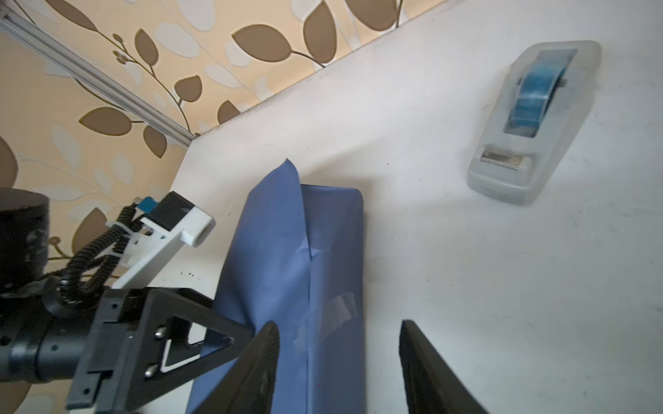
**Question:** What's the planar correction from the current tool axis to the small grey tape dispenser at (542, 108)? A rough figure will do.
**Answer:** 15cm to the right, then 7cm up

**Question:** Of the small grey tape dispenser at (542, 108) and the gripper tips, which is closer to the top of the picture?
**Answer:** the small grey tape dispenser at (542, 108)

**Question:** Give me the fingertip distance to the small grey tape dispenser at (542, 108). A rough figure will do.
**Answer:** 20cm

